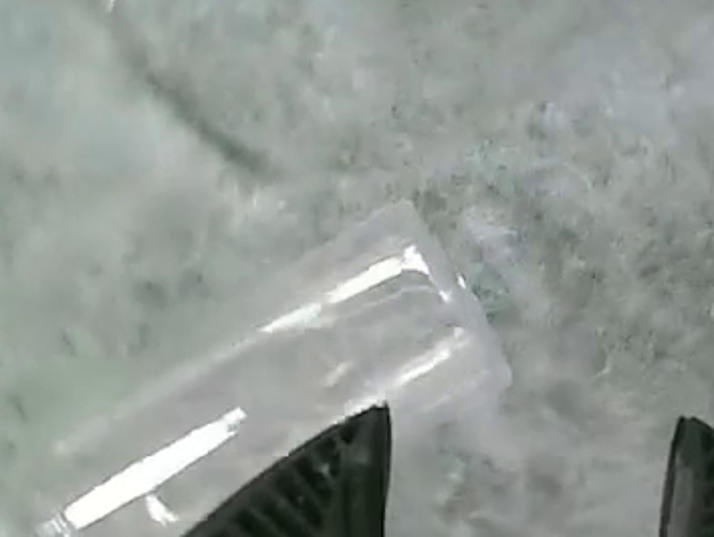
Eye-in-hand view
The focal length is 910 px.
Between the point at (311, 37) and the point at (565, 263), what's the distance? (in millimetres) Around 71 mm, point to point.
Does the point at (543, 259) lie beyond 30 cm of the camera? no
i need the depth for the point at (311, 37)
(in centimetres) 19 cm from the camera.
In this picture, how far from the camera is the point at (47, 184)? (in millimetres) It's 198 mm away.
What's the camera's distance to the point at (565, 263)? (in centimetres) It's roughly 20 cm from the lens.
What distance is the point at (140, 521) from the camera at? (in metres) I'd say 0.21 m.
